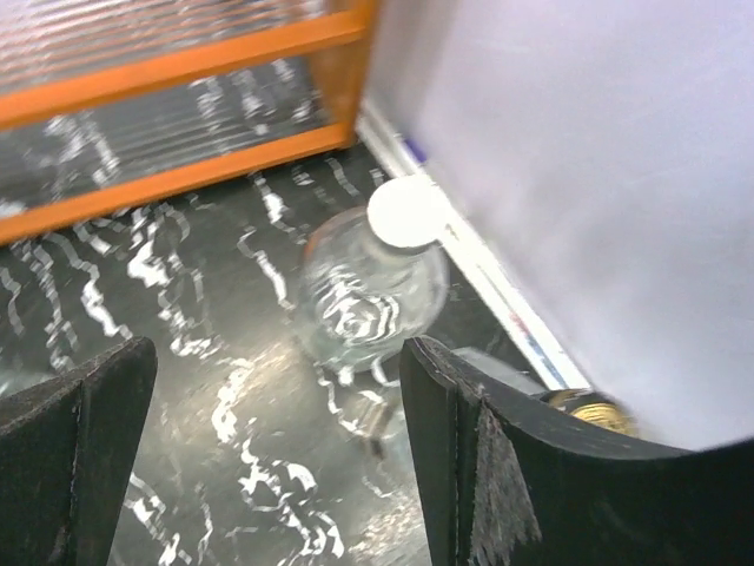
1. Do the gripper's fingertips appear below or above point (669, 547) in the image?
Above
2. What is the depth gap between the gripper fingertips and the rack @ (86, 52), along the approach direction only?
About 28.1 centimetres
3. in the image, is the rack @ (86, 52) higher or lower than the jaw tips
Higher
